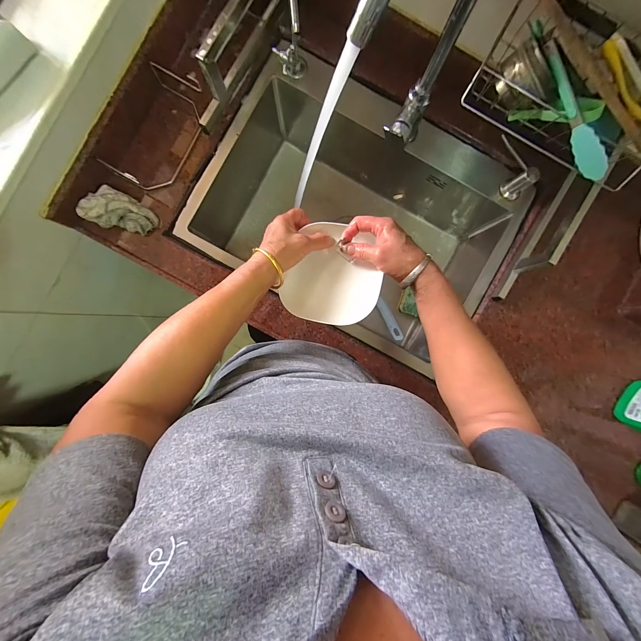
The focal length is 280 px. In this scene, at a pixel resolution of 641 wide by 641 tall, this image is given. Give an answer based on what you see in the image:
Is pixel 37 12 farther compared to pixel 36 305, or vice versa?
pixel 36 305

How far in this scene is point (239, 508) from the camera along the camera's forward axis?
151 mm

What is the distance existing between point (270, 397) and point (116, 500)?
11.9cm

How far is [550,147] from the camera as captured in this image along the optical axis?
433 mm

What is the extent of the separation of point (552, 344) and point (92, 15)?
37.61 inches

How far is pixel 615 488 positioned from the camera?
563 mm

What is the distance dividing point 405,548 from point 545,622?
61 mm

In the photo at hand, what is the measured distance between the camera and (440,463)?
0.625ft

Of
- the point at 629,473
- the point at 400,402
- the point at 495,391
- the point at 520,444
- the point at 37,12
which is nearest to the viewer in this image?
the point at 400,402

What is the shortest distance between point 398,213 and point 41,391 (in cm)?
96.2

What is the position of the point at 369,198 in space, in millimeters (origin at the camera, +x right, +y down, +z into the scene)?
(128, -317, 722)

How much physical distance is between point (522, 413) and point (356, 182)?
608mm

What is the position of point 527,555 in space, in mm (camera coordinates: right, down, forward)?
(117, 133, 157)

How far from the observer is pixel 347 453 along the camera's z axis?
0.200 meters

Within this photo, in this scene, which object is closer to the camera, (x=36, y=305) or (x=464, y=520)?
(x=464, y=520)

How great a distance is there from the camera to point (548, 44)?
0.340m

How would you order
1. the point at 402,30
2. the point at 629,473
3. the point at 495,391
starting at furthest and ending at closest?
the point at 629,473
the point at 402,30
the point at 495,391

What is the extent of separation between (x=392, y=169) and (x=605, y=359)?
605 mm

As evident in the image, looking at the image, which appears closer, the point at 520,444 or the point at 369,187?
the point at 520,444

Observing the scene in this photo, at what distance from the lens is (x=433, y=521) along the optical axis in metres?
0.174

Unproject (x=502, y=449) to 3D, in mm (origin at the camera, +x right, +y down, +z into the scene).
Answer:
(178, 127, 273)

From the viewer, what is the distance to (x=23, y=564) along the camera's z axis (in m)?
0.144

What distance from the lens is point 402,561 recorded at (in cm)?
13.1
